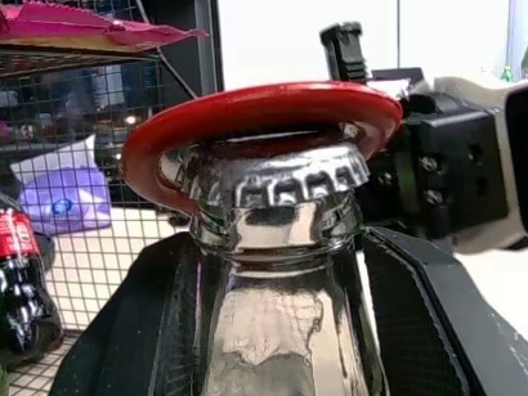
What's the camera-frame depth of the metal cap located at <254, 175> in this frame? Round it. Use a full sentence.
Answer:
The distance from the camera to the metal cap located at <254, 175> is 8 cm.
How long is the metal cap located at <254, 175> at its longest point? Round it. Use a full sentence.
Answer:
Lengthwise, the metal cap located at <254, 175> comes in at around 3 cm.
